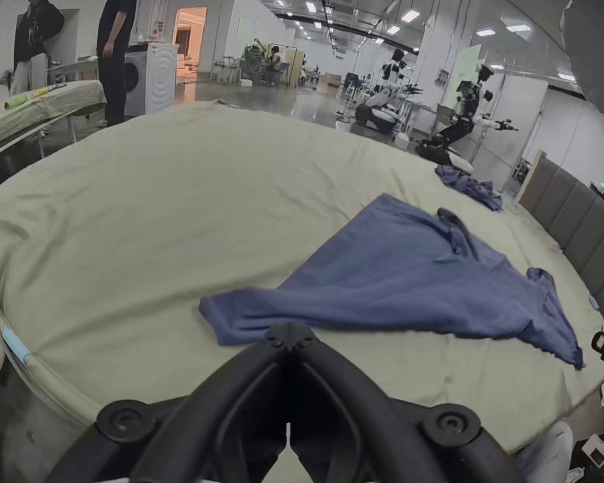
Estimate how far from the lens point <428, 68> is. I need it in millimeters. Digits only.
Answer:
4310
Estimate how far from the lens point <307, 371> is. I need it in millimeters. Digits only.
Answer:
82
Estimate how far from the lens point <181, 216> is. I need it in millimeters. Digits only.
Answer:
307
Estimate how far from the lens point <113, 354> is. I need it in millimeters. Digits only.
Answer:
146
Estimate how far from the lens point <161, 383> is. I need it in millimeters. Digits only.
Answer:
147
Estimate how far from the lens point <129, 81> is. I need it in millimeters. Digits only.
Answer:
1652
